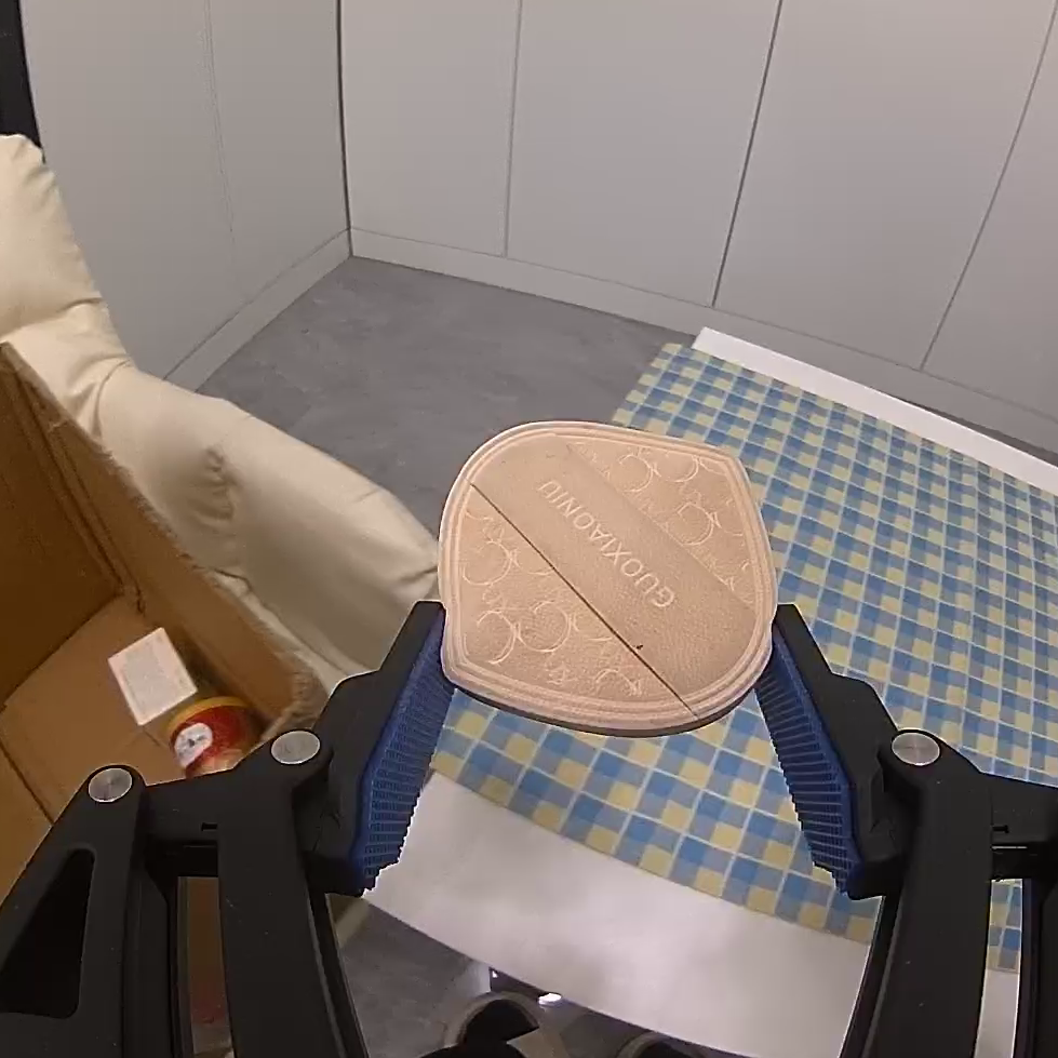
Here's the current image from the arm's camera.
Prompt: Teleop here, how wide is the round beige compact case so I can set the jaws?
Response: Just about 0.061 metres.

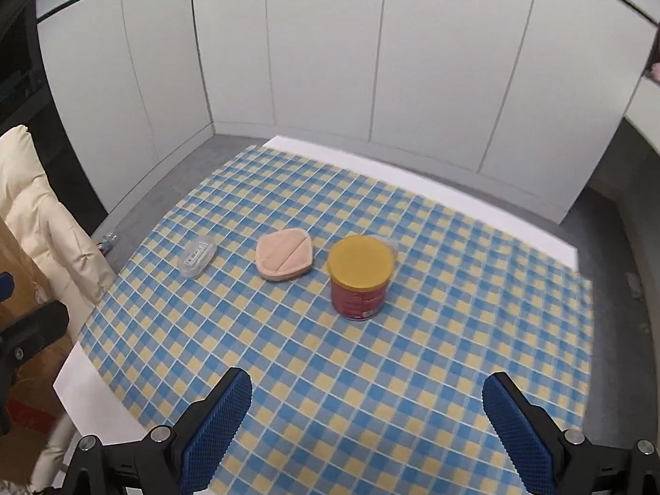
Prompt: Teleop here, how wide is the yellow lid so I can set the jaws?
Response: Just about 0.056 metres.

